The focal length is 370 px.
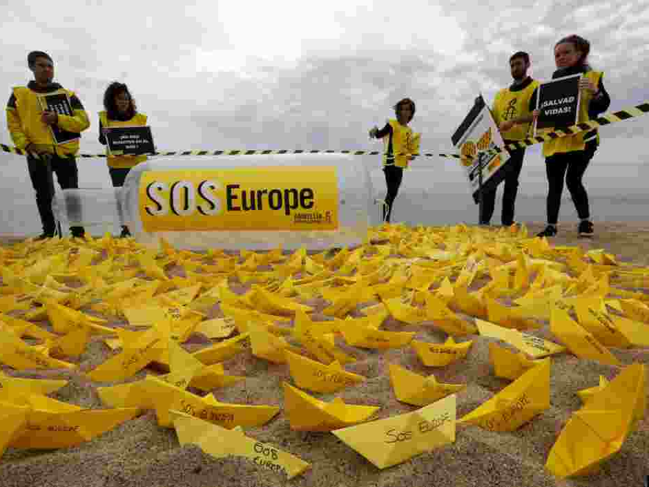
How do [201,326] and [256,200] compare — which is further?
[256,200]

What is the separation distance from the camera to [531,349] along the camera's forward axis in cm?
106

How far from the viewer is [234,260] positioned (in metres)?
2.67

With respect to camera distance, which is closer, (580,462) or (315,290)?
(580,462)

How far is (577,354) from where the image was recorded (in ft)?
3.41

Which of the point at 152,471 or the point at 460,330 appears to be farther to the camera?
the point at 460,330

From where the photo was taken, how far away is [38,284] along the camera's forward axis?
210 cm

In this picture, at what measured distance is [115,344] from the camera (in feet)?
3.96

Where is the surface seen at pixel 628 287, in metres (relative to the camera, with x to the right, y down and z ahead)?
(1.56, 0.22, 1.91)

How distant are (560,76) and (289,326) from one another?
14.2 ft

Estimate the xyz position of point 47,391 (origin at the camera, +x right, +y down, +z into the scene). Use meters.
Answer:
(-0.69, 0.37, 0.92)

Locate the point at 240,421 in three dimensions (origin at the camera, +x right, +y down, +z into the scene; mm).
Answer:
(-179, 381, 791)

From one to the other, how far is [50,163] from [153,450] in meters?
4.91

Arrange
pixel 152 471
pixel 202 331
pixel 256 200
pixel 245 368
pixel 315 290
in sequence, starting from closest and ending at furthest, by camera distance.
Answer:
pixel 152 471, pixel 245 368, pixel 202 331, pixel 315 290, pixel 256 200

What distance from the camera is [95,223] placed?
11.9 feet

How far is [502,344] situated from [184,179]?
8.36 feet

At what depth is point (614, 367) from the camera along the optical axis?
954mm

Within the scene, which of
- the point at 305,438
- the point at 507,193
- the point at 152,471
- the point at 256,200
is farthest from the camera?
the point at 507,193

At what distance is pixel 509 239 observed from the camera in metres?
3.65

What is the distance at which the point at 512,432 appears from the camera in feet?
2.44

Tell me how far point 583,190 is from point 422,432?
436 cm

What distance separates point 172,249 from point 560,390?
2.74 metres

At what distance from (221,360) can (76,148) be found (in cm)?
453
